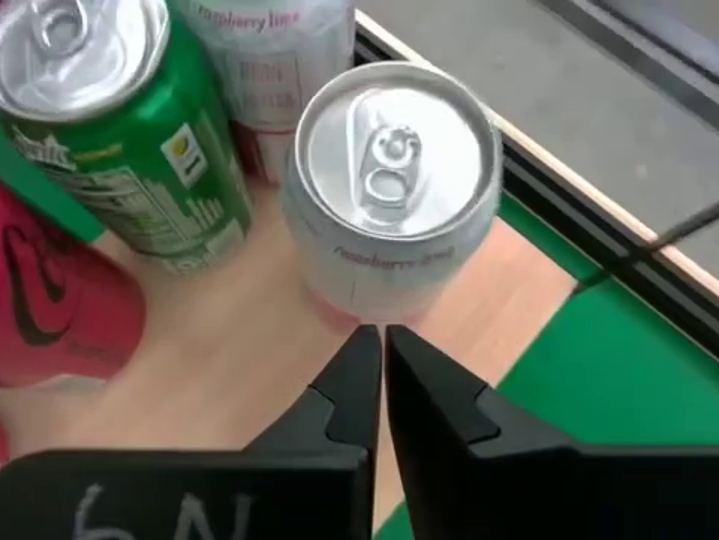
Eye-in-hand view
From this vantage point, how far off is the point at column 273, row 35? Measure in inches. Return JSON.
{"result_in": 6.0}
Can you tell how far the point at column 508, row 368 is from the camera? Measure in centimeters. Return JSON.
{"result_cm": 23.4}
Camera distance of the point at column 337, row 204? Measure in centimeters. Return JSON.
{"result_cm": 12.9}
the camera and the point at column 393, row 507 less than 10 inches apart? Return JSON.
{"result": true}
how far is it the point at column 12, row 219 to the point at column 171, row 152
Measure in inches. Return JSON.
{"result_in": 1.9}
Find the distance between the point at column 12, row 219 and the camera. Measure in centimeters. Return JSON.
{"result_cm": 13.3}
